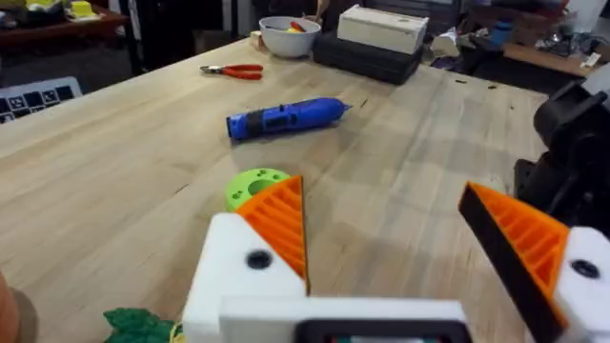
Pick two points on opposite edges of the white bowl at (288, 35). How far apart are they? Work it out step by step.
Physical size ≈ 12.8 cm
Opposite edges: (262, 37), (315, 37)
Size in pixels = 315 - 262 = 53 px
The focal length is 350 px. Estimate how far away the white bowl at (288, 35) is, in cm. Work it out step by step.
Distance from the camera = focal length * physical size / size in pixels = 350 * 12.8 / 53 = 84.5 cm
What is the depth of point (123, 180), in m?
0.435
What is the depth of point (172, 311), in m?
0.301
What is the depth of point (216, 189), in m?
0.438
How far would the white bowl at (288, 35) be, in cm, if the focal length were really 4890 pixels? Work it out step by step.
Distance from the camera = focal length * physical size / size in pixels = 4890 * 12.8 / 53 = 1181.0 cm
